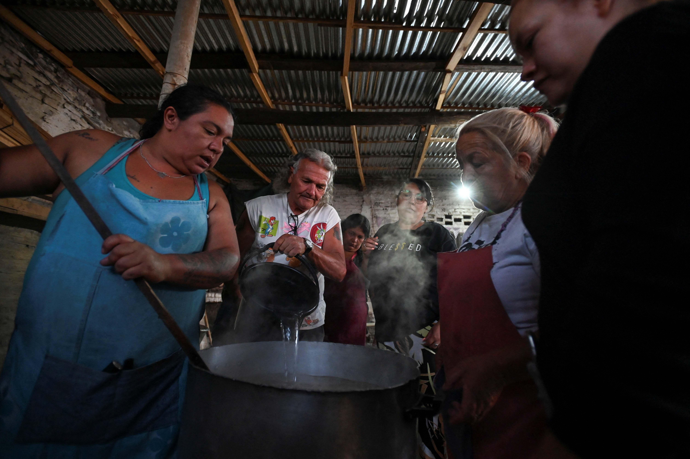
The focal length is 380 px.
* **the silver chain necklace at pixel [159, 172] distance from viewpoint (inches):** 41
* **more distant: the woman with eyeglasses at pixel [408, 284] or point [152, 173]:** woman with eyeglasses at pixel [408, 284]
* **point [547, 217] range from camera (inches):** 22
